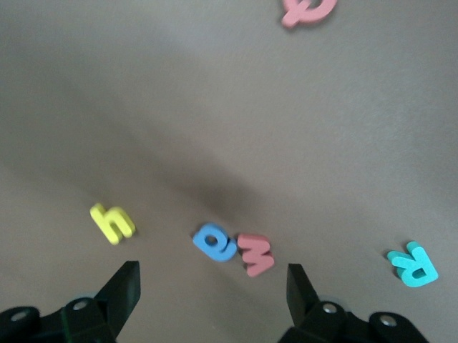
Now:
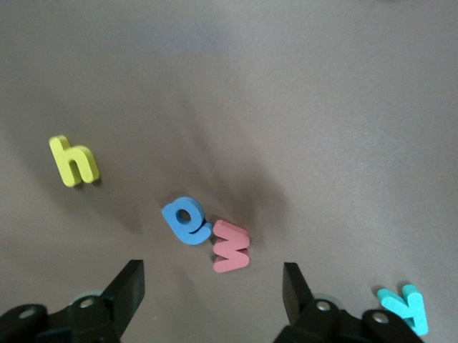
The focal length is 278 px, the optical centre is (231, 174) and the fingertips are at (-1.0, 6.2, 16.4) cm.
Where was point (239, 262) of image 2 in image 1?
[266, 264]
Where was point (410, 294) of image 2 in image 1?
[414, 249]
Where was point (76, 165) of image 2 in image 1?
[116, 224]
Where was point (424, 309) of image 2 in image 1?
[429, 259]
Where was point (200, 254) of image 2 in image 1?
[233, 266]
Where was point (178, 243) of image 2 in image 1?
[212, 262]
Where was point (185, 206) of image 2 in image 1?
[210, 231]
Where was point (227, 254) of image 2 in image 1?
[255, 259]
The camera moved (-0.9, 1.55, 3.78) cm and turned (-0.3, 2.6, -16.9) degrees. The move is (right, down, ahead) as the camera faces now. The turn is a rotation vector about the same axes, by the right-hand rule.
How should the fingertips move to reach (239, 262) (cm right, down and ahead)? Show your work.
In image 1: (266, 264)
Lens distortion: small
Without the rotation = (266, 264) rotated by (0.3, -2.6, 16.9) degrees = (226, 267)
Disparity in x = 226 − 239 = -13 px
Pixels from centre = 226 − 231 = -5 px
Depth = (focal length × move right − pixels from centre × move ahead) ÷ disparity = (278 × (-0.9) − (-5) × 3.78) ÷ (-13) = (-250.2 − (-18.9)) ÷ (-13) = -231.3 ÷ (-13) = 17.8 cm
Right of the camera = (x − centre x) × depth ÷ focal length = (239 − 231) × 17.8 ÷ 278 = 0.5 cm
Down from the camera = (y − centre y) × depth ÷ focal length = (262 − 174) × 17.8 ÷ 278 = 5.6 cm
Offset = (right, down, depth) − fingertips = (0.5, 5.6, 17.8) − (-1.0, 6.2, 16.4) = (1.5, -0.6, 1.4) cm
Between the fingers? maybe
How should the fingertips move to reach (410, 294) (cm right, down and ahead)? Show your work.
In image 1: (414, 249)
Lens distortion: small
Without the rotation = (414, 249) rotated by (0.3, -2.6, 16.9) degrees = (368, 292)
Disparity in x = 368 − 410 = -42 px
Pixels from centre = 368 − 231 = 137 px
Depth = (focal length × move right − pixels from centre × move ahead) ÷ disparity = (278 × (-0.9) − 137 × 3.78) ÷ (-42) = (-250.2 − 517.86) ÷ (-42) = -768.06 ÷ (-42) = 18.3 cm
Right of the camera ≈ 11.9 cm
Down from the camera ≈ 8.0 cm
Offset = (right, down, depth) − fingertips = (11.9, 8.0, 18.3) − (-1.0, 6.2, 16.4) = (12.9, 1.8, 1.9) cm
Between the fingers? no
